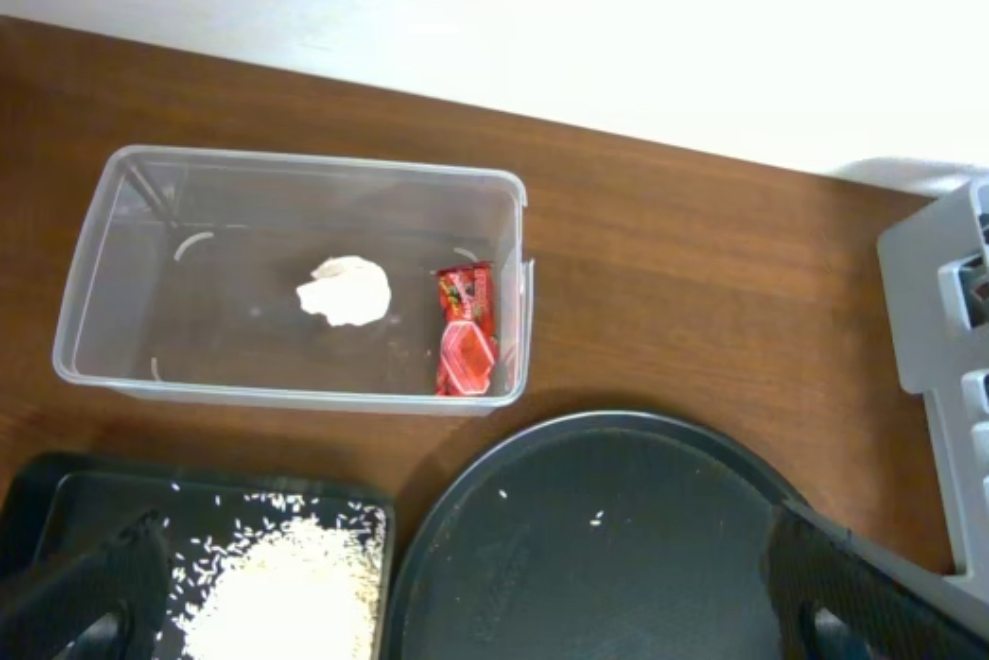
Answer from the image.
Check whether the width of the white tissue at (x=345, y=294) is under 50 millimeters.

no

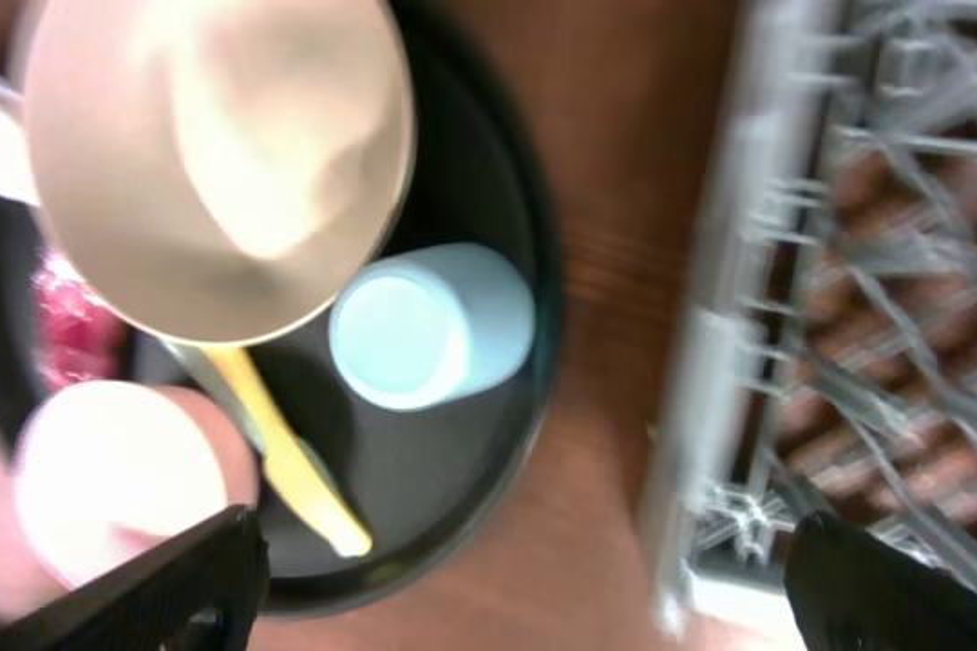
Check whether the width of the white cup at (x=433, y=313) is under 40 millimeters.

no

